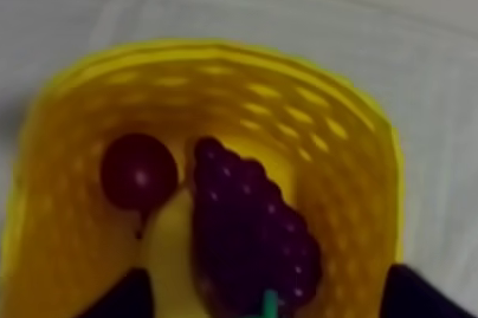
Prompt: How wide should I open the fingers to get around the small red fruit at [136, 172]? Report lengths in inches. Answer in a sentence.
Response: For the small red fruit at [136, 172], the width is 2.1 in.

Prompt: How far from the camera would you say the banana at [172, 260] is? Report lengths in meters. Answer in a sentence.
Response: In camera coordinates, the banana at [172, 260] has a depth of 0.278 m.

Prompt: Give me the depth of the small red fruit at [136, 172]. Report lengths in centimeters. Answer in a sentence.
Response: The distance between the lens and the small red fruit at [136, 172] is 28.7 cm.

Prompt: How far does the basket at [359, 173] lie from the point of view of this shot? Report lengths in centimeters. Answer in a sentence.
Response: The basket at [359, 173] is at a depth of 25.2 cm.

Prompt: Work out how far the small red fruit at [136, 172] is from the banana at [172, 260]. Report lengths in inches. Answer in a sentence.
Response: The actual distance between the small red fruit at [136, 172] and the banana at [172, 260] is close to 2.4 in.

